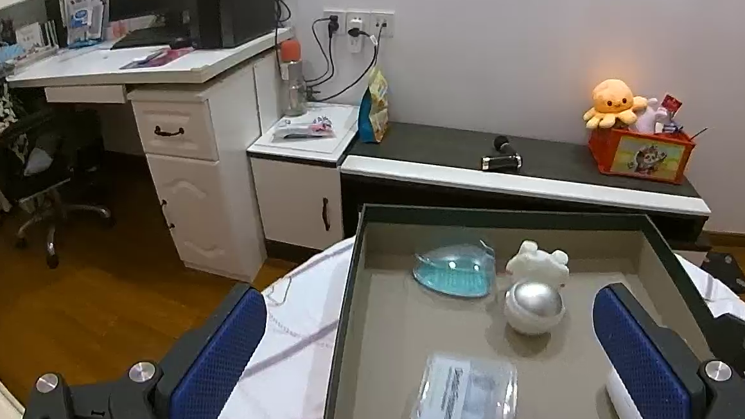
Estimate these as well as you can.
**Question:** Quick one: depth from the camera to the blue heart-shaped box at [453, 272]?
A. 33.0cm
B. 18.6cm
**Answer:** A

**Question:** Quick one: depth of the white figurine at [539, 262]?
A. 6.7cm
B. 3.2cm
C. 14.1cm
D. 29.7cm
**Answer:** D

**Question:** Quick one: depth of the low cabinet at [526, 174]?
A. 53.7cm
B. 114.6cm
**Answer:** B

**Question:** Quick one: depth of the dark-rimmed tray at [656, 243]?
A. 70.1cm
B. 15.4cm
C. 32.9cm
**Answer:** C

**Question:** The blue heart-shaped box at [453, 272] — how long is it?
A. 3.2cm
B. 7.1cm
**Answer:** B

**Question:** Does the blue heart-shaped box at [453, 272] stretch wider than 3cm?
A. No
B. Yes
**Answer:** B

